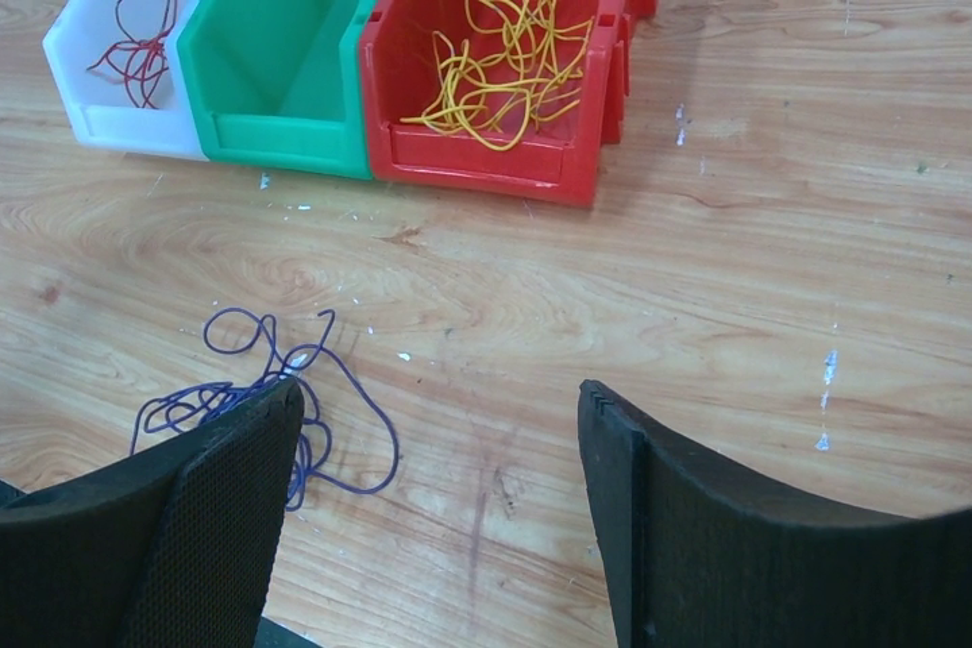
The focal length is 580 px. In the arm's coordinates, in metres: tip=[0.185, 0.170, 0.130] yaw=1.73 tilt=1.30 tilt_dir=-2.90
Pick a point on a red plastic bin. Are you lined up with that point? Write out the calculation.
Red plastic bin: at (547, 169)
Spot straight below the gripper: (532, 473)
Offset right in the image ~ 0.021 m
Offset up in the image ~ 0.131 m
Image right, in the arm's axes = (cos(yaw), sin(yaw)) = (cos(1.73), sin(1.73)) = (-0.159, 0.987)
Image up, in the arm's axes = (-sin(yaw), cos(yaw)) = (-0.987, -0.159)
Move = offset right * image right + offset up * image up = 0.021 * (-0.159, 0.987) + 0.131 * (-0.987, -0.159) = (-0.133, 0.000) m
New position = tip + move = (0.185, 0.170) + (-0.133, 0.000) = (0.052, 0.170) m
Length of the move = sqrt((-0.133)**2 + 0.000**2) = 0.133 m
Lined up (within 0.02 m)? 0.133 >= 0.02, so no
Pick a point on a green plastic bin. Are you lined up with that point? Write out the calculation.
Green plastic bin: at (269, 57)
Spot straight below the gripper: (532, 473)
Offset right in the image ~ -0.153 m
Offset up in the image ~ 0.265 m
Image right, in the arm's axes = (cos(yaw), sin(yaw)) = (cos(1.73), sin(1.73)) = (-0.159, 0.987)
Image up, in the arm's axes = (-sin(yaw), cos(yaw)) = (-0.987, -0.159)
Move = offset right * image right + offset up * image up = -0.153 * (-0.159, 0.987) + 0.265 * (-0.987, -0.159) = (-0.237, -0.193) m
New position = tip + move = (0.185, 0.170) + (-0.237, -0.193) = (-0.052, -0.023) m
Length of the move = sqrt((-0.237)**2 + (-0.193)**2) = 0.306 m
Lined up (within 0.02 m)? 0.306 >= 0.02, so no
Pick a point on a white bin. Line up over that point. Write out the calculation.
White bin: at (118, 127)
Spot straight below the gripper: (532, 473)
Offset right in the image ~ -0.259 m
Offset up in the image ~ 0.230 m
Image right, in the arm's axes = (cos(yaw), sin(yaw)) = (cos(1.73), sin(1.73)) = (-0.159, 0.987)
Image up, in the arm's axes = (-sin(yaw), cos(yaw)) = (-0.987, -0.159)
Move = offset right * image right + offset up * image up = -0.259 * (-0.159, 0.987) + 0.230 * (-0.987, -0.159) = (-0.186, -0.292) m
New position = tip + move = (0.185, 0.170) + (-0.186, -0.292) = (-0.001, -0.122) m
Length of the move = sqrt((-0.186)**2 + (-0.292)**2) = 0.346 m
Lined up to begin with (within 0.02 m)? 0.346 >= 0.02, so no
